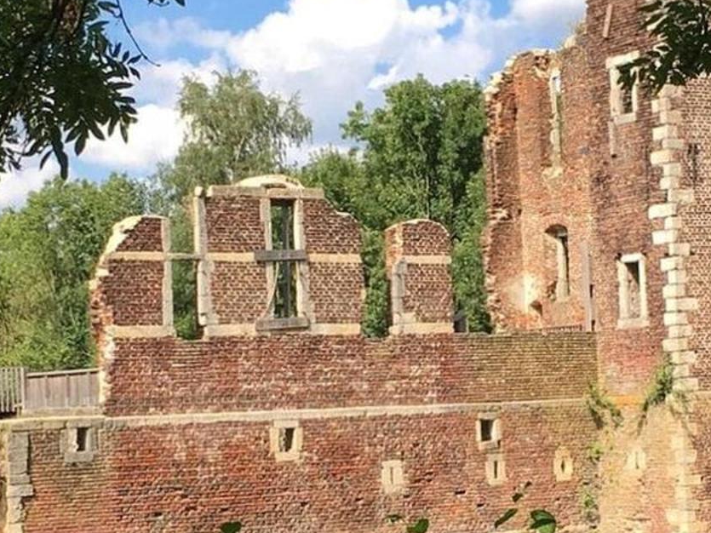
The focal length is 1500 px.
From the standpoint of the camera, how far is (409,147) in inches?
1430

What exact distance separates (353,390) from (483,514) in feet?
8.13

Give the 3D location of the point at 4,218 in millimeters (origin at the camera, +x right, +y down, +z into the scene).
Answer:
(-10835, -1458, 47172)

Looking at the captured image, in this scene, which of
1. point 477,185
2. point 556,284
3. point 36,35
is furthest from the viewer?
point 477,185

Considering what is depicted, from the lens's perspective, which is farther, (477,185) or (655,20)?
(477,185)

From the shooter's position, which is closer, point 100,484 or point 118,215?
point 100,484

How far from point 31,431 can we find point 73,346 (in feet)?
75.6

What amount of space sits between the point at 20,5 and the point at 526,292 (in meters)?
20.3

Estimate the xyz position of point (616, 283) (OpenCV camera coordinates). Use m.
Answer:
(3.49, 0.22, 19.91)

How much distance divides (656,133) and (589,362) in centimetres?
368

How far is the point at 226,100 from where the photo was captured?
39.2 m

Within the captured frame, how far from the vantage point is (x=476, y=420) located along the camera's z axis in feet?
67.1

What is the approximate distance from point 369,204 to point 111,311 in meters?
18.6

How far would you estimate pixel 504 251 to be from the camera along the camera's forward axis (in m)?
24.6

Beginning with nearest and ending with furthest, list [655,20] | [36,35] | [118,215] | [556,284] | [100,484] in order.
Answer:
[36,35], [655,20], [100,484], [556,284], [118,215]

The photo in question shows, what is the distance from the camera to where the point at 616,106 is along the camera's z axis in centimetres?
1970

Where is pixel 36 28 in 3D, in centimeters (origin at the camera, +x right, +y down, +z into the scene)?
(-86, -64, 414)

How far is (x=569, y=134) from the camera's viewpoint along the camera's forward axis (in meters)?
23.2

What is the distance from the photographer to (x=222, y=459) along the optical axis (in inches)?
744

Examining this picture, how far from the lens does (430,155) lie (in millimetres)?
36244

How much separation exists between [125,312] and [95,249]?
25777 mm

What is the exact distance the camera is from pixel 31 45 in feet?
13.2
